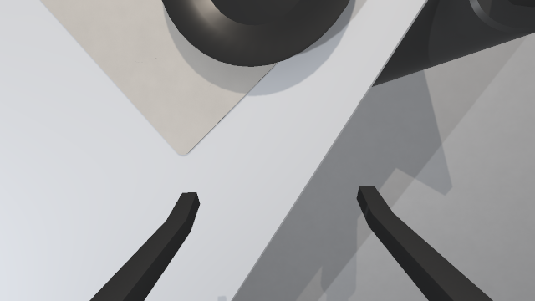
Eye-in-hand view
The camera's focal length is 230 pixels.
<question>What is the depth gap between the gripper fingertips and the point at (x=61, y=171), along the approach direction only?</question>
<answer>15.1 cm</answer>
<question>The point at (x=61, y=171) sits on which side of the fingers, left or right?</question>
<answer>Left</answer>
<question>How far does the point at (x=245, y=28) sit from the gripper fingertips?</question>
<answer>18.2 cm</answer>
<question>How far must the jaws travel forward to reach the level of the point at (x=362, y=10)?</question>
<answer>15.4 cm</answer>
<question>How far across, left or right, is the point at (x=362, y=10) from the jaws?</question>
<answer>Right: 8.3 cm</answer>
